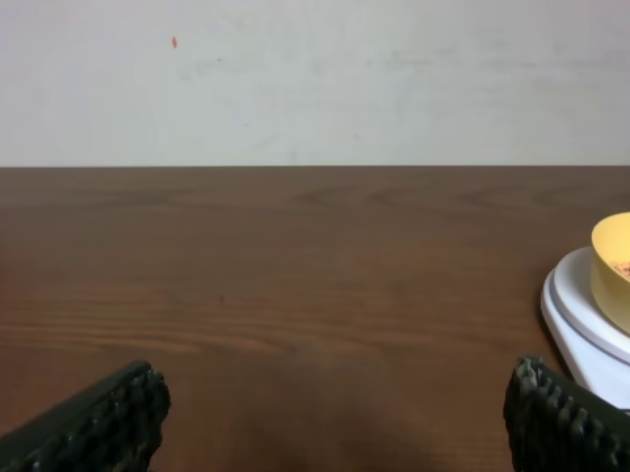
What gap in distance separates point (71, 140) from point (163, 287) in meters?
0.361

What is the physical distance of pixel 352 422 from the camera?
0.268 m

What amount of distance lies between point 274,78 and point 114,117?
0.754 ft

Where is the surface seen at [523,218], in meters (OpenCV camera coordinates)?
(0.240, -0.020, 0.477)

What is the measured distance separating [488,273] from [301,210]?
0.731 ft

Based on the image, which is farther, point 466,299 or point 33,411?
point 466,299

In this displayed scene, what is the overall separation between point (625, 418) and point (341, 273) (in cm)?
33.6

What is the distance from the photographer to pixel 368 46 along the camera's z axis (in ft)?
1.757

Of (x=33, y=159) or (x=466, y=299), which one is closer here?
(x=466, y=299)

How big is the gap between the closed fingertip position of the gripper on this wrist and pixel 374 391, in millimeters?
208

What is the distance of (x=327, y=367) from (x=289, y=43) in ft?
1.353

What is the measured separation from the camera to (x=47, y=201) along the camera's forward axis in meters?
0.544

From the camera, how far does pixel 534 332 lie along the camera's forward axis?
32.5 cm

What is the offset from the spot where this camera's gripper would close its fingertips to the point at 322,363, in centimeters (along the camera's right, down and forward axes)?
(0.1, 5.9, 21.4)

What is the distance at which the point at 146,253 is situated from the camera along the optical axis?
1.435 ft

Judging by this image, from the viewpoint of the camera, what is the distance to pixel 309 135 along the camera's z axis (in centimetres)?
60.0

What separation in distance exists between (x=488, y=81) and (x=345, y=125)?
0.197 metres

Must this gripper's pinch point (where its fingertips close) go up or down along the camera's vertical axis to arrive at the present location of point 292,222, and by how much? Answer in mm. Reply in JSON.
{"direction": "up", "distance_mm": 49}

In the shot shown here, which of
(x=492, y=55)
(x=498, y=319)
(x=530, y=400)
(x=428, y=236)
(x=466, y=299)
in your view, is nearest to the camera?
(x=530, y=400)

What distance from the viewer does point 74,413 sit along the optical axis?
0.072 m

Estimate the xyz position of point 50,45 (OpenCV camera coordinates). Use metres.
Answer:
(-0.334, -0.242, 0.557)

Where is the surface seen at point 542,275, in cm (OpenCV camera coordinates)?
(21.3, 3.8, 38.5)

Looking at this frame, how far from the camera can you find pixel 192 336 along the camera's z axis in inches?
13.29

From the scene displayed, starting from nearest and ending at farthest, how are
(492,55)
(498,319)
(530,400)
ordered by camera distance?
(530,400)
(498,319)
(492,55)

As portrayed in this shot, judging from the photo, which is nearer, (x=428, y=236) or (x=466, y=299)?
(x=466, y=299)

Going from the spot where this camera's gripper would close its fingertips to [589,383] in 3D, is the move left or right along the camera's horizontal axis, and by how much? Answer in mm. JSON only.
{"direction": "right", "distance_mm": 169}

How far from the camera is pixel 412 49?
53.3 cm
